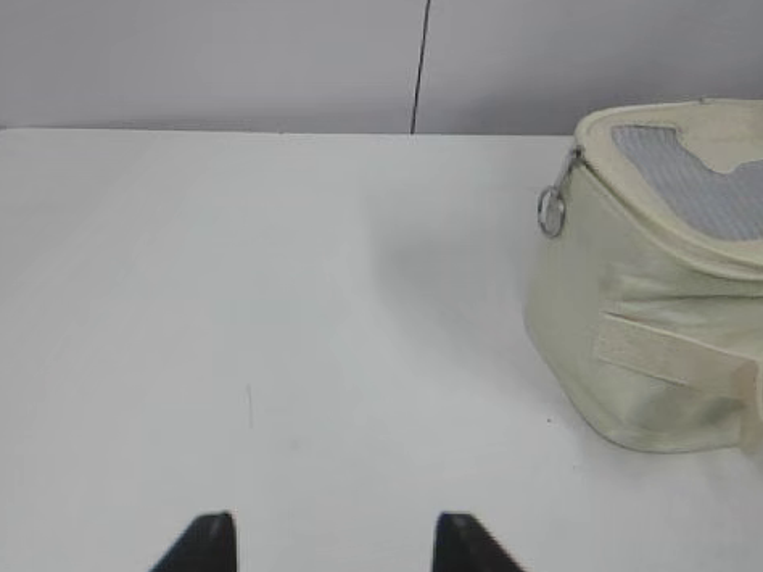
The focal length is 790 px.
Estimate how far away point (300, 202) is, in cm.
65.4
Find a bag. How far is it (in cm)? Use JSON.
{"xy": [670, 337], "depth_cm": 41.0}
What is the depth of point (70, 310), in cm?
55.4
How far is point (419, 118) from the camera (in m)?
0.787
